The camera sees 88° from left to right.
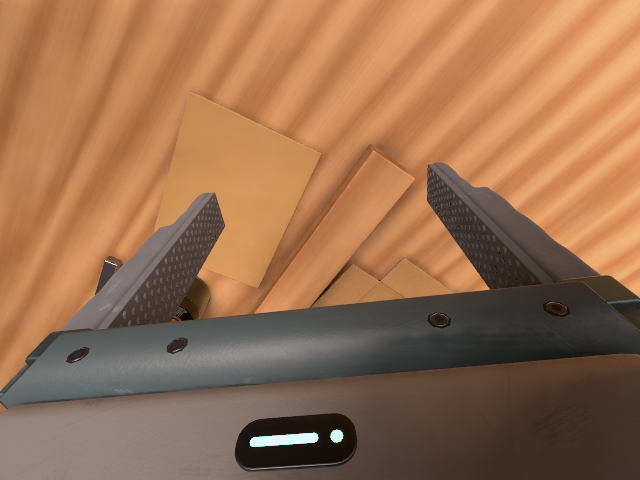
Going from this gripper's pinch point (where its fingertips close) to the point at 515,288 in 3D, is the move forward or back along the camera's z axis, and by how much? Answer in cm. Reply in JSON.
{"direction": "back", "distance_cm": 13.0}

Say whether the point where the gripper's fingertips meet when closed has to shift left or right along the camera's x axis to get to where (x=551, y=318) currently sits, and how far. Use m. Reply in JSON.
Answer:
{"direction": "right", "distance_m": 0.046}

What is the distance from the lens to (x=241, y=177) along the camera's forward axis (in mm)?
406

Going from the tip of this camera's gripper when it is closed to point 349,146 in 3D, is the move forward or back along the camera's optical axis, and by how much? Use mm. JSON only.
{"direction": "forward", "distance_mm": 185}

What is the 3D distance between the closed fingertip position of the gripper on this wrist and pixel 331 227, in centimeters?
19.8

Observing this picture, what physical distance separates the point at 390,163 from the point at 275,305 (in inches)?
9.63

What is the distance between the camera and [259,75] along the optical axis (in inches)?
14.04

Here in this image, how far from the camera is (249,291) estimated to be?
0.496 meters

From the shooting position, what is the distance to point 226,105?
1.220 feet

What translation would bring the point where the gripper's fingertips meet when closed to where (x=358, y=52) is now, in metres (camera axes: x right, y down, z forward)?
(0.039, -0.168, 0.138)

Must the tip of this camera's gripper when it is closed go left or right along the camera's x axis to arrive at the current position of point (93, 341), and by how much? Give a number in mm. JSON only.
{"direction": "left", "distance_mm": 56}

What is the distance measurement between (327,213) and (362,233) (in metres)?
0.050

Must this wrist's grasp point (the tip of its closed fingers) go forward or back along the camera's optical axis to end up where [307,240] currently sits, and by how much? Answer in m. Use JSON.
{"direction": "forward", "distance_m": 0.208}

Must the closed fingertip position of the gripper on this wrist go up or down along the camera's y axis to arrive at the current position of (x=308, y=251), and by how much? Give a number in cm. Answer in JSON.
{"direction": "down", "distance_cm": 4.1}

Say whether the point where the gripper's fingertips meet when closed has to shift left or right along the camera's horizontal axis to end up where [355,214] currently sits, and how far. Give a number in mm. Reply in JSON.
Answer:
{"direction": "right", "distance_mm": 41}

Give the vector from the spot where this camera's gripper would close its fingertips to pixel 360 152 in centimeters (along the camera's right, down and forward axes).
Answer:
(4.7, -7.7, 18.8)

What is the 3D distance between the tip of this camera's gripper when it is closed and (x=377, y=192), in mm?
189

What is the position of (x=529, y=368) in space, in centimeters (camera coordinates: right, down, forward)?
(3.6, 2.2, 5.8)

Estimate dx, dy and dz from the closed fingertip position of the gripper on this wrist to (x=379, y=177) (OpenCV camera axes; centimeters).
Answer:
(6.6, -4.3, 16.6)
